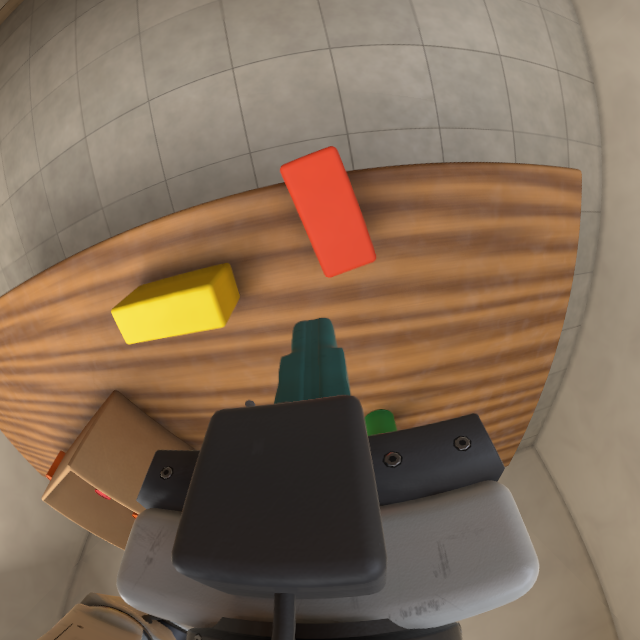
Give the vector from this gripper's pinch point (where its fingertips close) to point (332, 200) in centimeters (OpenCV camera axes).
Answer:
(1.4, -12.8, 11.2)

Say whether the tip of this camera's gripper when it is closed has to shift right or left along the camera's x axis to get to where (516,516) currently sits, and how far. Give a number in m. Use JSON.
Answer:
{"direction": "right", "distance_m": 0.042}

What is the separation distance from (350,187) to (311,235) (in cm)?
6.3

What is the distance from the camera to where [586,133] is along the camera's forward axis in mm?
792

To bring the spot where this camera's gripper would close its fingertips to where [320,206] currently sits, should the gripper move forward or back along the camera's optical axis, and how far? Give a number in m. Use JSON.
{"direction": "forward", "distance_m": 0.115}

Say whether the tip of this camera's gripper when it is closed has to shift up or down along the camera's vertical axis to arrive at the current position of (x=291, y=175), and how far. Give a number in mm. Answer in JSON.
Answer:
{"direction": "up", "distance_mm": 150}

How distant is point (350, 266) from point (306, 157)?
0.121m

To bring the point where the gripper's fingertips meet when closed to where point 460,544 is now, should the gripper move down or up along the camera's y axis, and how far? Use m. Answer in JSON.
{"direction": "down", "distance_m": 0.031}

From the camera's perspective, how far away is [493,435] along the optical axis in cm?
62.5

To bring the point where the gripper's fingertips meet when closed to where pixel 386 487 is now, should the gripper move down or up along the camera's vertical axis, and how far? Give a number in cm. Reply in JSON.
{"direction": "down", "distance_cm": 2.5}

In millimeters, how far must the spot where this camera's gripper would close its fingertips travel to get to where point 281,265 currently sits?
267

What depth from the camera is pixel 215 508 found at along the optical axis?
3.6 centimetres

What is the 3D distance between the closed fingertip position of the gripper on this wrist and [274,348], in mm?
325

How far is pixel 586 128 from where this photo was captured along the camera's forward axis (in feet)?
2.554

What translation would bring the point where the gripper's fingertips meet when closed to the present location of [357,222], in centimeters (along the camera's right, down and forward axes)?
(3.9, -10.9, 12.3)

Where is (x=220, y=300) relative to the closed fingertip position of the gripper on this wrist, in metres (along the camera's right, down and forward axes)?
(-0.120, -0.035, 0.185)

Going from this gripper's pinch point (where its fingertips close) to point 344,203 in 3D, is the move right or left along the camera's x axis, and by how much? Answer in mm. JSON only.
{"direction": "right", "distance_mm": 26}

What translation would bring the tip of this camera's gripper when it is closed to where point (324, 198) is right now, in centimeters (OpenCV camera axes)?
(0.6, -13.0, 11.1)

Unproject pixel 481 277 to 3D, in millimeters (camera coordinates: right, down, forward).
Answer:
(259, -68, 417)

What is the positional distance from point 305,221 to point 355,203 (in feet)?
0.174
